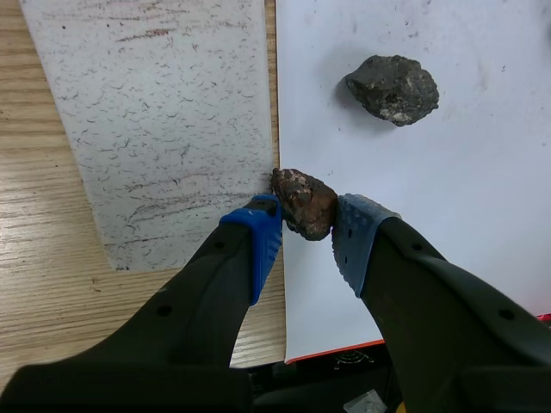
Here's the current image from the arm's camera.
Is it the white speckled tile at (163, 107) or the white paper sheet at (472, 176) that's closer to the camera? white speckled tile
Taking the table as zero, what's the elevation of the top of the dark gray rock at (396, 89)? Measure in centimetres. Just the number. 2.1
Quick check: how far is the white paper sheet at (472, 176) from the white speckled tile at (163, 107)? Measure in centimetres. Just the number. 12.5
